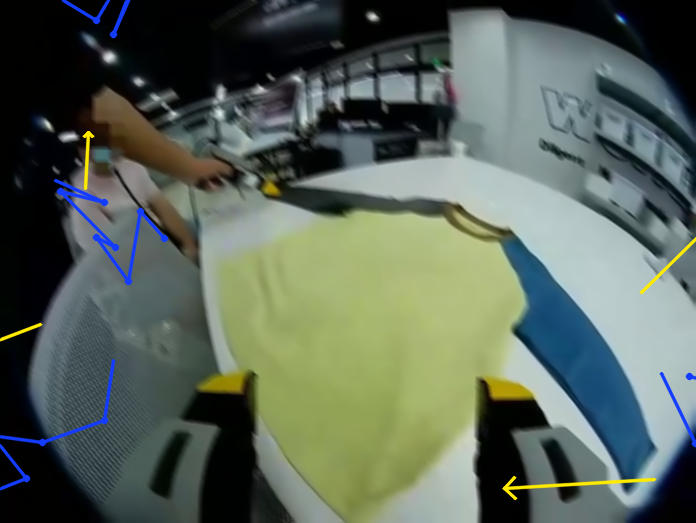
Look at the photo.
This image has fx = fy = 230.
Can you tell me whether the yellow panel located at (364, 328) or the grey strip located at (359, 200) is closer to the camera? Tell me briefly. Closer: the yellow panel
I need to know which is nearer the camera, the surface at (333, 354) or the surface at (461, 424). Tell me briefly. The surface at (461, 424) is nearer.
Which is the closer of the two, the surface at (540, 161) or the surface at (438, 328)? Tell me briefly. The surface at (438, 328) is nearer the lens.
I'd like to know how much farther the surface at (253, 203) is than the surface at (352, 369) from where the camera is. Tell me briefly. 333 mm more distance.
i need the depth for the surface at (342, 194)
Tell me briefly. Somewhere near 512 mm.
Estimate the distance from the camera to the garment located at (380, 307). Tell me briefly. Close to 242 mm.
